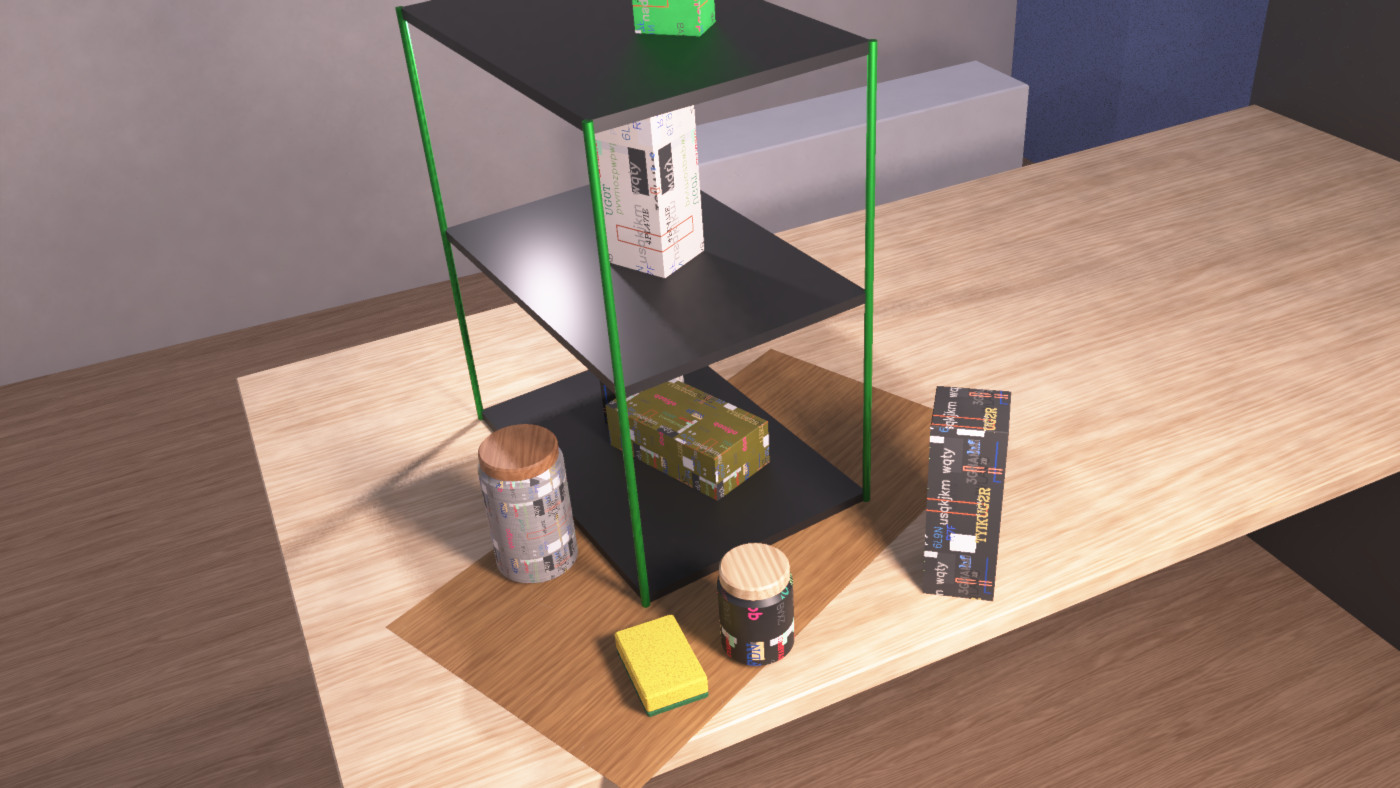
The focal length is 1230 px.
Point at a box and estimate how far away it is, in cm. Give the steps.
Location: (965, 491)
Opposite edges: (927, 490), (1002, 496)
Size in the image = sqrt((1002 - 927)**2 + (496 - 490)**2) = 75 px
Actual size ~ 6.7 cm
Distance = focal length * actual size / size in the image = 1230 * 6.7 / 75 = 109.9 cm
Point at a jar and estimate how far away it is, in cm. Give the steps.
Location: (527, 503)
Opposite edges: (512, 425), (543, 581)
Size in the image = sqrt((543 - 512)**2 + (581 - 425)**2) = 159 px
Actual size ~ 16.1 cm
Distance = focal length * actual size / size in the image = 1230 * 16.1 / 159 = 124.5 cm
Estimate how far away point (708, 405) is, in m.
1.367
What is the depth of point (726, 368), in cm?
155.6
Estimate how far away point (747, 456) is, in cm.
132.9
